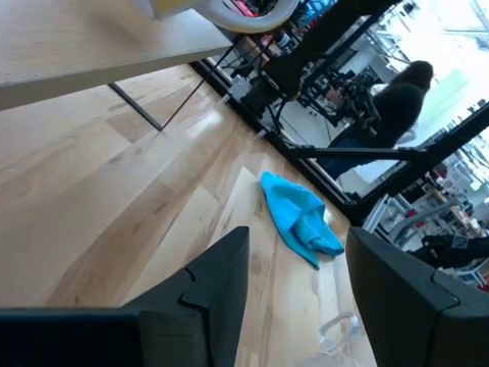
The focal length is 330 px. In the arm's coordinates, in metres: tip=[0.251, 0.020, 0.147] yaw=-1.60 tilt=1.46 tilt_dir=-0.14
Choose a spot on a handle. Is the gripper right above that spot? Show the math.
Handle: at (245, 24)
Going straight down, the gripper lands: below the picture
Error right in the picture ≈ -0.060 m
Error up in the picture ≈ 0.146 m
Picture right, in the arm's axes = (cos(yaw), sin(yaw)) = (cos(-1.60), sin(-1.60)) = (-0.029, -1.000)
Picture up, in the arm's axes = (-sin(yaw), cos(yaw)) = (1.000, -0.029)
Move = error right * picture right + error up * picture up = -0.060 * (-0.029, -1.000) + 0.146 * (1.000, -0.029) = (0.148, 0.056) m
Goal = tip + move = (0.251, 0.020) + (0.148, 0.056) = (0.399, 0.076) m
Distance to move = sqrt(0.148^2 + 0.056^2) = 0.158 m
Lined up (within 0.02 m)? 0.158 >= 0.02, so no
